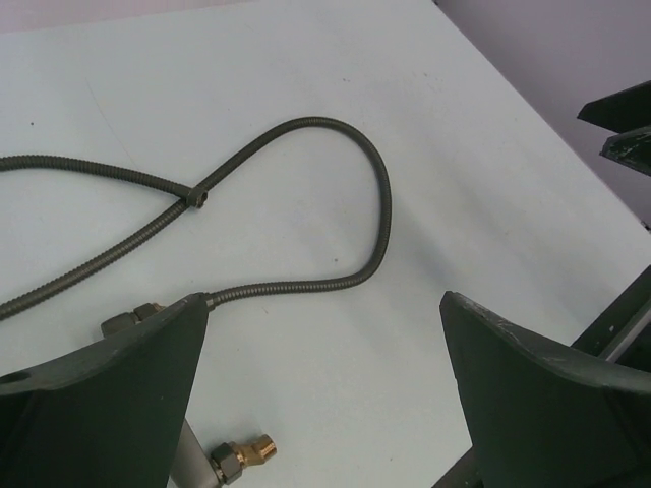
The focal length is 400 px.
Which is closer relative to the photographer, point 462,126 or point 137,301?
point 137,301

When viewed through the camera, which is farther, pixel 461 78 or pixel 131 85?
pixel 461 78

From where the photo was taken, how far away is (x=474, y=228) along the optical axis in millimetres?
557

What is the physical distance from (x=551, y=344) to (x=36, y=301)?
1.367 ft

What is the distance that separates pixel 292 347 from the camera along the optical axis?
1.353ft

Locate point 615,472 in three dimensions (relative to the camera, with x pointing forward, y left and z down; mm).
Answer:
(63, -46, 36)

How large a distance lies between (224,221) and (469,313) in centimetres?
37.6

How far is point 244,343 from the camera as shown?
40.1cm

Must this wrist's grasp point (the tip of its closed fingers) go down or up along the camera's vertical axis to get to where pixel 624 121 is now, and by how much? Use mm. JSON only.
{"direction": "up", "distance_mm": 120}

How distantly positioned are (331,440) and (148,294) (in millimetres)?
230

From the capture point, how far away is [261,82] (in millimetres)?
571

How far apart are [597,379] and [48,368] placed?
106mm

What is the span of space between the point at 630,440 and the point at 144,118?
542 millimetres

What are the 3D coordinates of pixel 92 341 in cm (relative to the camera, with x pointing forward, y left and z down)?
(36.2, 21.8, 8.6)

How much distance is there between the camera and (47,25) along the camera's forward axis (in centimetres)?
50.9

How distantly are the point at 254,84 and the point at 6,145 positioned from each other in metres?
0.30

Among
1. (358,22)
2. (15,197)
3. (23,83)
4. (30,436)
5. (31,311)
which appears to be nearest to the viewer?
(30,436)

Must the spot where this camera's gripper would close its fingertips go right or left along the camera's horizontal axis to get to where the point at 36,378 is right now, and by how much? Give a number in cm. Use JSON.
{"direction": "left", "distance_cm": 5.2}

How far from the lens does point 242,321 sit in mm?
410

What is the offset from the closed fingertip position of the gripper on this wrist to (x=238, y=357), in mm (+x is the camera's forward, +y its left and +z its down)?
(243, 88, 91)

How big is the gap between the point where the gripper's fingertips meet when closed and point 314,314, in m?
0.29

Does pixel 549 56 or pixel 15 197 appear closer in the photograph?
pixel 15 197

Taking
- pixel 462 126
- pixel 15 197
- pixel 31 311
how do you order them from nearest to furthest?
pixel 31 311 < pixel 15 197 < pixel 462 126

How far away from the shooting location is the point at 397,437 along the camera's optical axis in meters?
0.40

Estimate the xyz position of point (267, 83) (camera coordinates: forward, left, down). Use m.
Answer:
(0.572, 0.090, -0.236)

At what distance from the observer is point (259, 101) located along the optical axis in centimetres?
55.3

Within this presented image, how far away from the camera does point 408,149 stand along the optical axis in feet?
1.94
